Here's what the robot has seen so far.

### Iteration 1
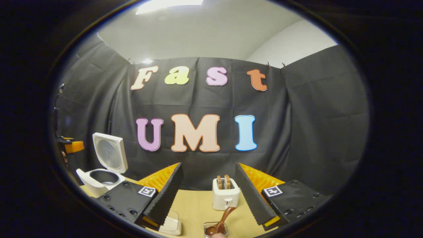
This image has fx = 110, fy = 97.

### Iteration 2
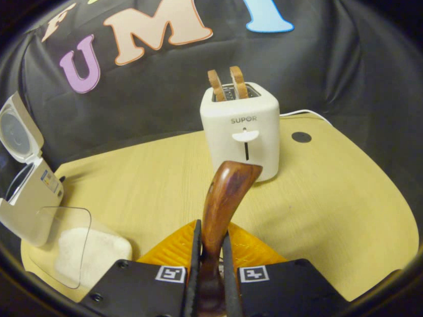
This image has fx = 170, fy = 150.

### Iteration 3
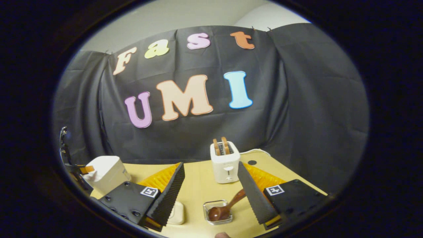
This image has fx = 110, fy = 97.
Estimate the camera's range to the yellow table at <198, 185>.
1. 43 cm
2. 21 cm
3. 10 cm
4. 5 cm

1. 43 cm

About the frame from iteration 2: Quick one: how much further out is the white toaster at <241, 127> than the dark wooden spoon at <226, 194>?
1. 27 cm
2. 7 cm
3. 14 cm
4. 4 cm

3. 14 cm

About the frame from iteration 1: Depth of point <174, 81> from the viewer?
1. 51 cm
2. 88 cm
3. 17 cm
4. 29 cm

2. 88 cm

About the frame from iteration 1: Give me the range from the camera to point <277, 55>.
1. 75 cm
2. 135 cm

2. 135 cm

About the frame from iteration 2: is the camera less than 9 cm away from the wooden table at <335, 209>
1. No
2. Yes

1. No

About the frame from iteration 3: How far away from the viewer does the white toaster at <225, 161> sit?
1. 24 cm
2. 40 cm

2. 40 cm

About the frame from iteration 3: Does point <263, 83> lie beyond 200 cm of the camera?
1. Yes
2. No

2. No

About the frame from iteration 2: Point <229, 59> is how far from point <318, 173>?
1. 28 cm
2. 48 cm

2. 48 cm

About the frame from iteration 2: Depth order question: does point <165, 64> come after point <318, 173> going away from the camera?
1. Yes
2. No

1. Yes

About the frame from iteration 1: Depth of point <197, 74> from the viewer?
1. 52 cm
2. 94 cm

2. 94 cm

